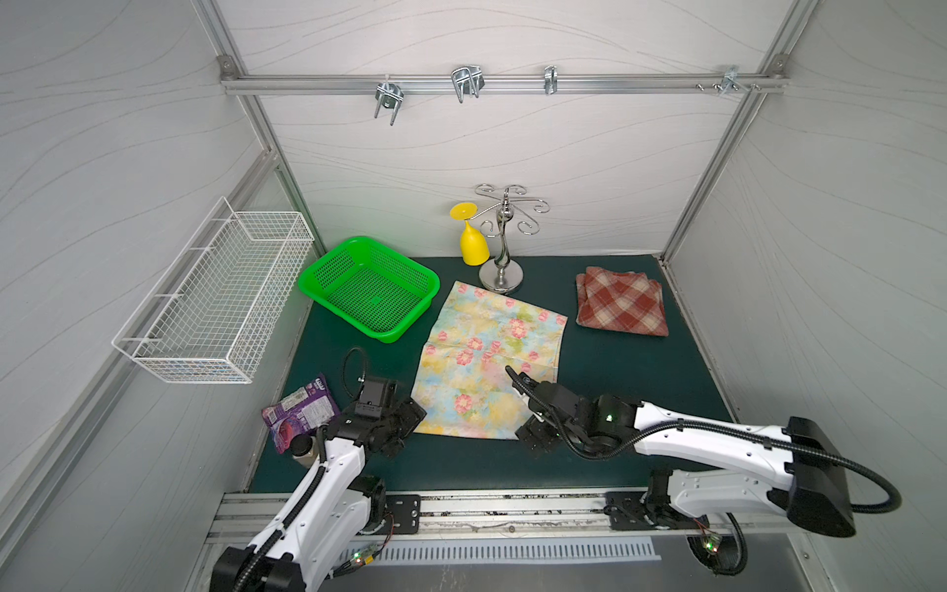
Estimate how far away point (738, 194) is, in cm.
94.0
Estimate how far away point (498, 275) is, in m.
1.172
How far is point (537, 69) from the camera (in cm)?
82.3
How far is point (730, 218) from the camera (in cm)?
97.4
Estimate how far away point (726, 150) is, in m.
0.956
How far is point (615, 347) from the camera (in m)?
1.027
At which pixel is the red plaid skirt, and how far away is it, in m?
(626, 302), 1.089 m
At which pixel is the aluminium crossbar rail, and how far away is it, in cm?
(230, 82), 78.0 cm
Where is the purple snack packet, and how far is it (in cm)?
(294, 414), 86.1 cm
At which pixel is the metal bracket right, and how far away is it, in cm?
(730, 78), 78.5 cm
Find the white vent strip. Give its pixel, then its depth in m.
(390, 551), 0.713 m
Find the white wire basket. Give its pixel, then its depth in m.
(210, 316), 0.694 m
